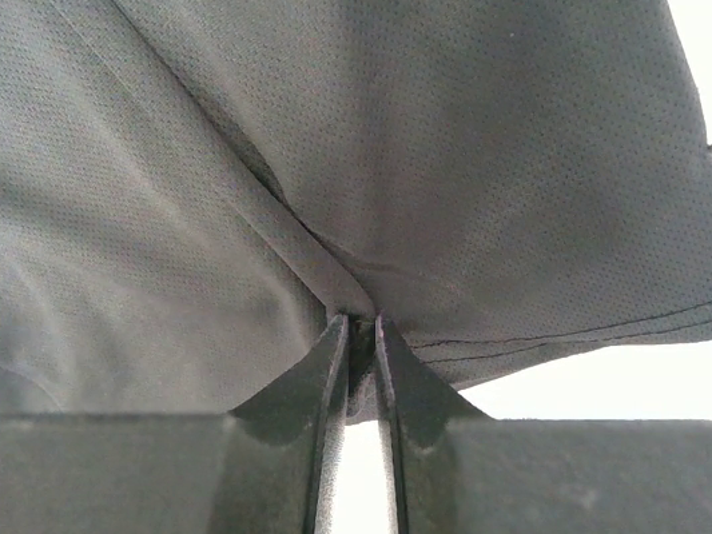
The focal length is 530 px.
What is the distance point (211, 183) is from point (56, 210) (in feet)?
0.185

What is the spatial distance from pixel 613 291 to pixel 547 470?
118mm

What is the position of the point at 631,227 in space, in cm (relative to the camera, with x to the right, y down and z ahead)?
(6.6, -0.9, 12.4)

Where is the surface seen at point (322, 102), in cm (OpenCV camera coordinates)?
(-0.8, -3.9, 12.3)

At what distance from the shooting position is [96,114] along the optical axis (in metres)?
0.141

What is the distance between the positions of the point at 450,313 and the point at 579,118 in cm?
6.3

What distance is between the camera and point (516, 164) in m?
0.122

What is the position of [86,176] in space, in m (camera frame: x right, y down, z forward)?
(-0.079, -0.026, 0.154)

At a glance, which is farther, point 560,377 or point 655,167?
point 560,377

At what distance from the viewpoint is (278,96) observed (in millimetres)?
126

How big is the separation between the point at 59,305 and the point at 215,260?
72 millimetres

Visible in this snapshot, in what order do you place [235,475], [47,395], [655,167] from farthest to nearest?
[47,395] → [655,167] → [235,475]

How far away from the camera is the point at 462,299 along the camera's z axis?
0.147 m

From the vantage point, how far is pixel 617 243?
5.03 inches

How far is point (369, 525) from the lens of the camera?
22.6 centimetres

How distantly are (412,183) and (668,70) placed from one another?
60 millimetres

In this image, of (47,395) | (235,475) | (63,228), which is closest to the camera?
(235,475)

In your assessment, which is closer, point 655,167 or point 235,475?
point 235,475

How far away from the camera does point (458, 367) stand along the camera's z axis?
0.164 metres

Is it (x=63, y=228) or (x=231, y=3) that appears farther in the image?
(x=63, y=228)

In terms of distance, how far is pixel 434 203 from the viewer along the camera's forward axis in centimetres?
13.3

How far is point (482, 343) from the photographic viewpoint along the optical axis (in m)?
0.157

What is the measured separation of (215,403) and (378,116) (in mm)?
132
